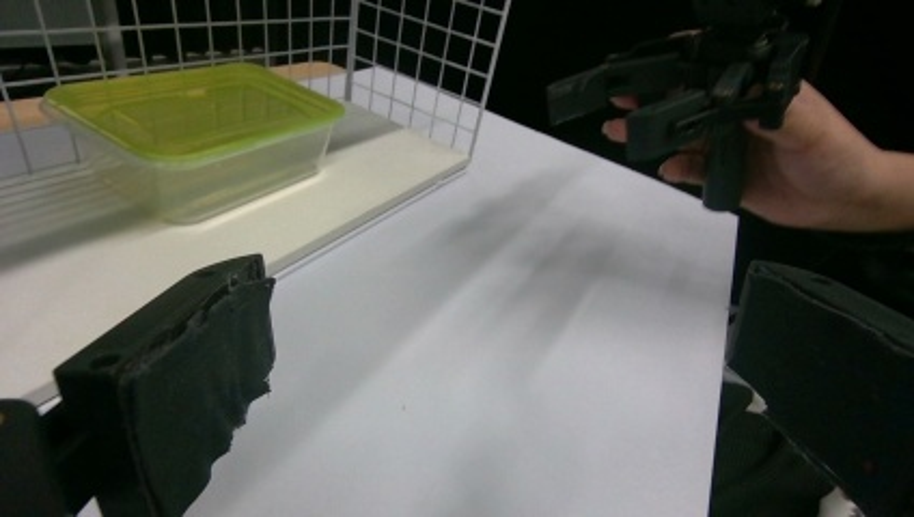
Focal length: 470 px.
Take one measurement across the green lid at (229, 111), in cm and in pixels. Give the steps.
Real size ≈ 14.8 cm
Endpoints: (88, 129), (332, 99)
Apparent size = √((332 - 88)² + (129 - 99)²) = 246 px
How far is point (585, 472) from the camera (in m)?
0.22
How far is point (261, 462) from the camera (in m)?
0.19
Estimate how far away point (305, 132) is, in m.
0.30
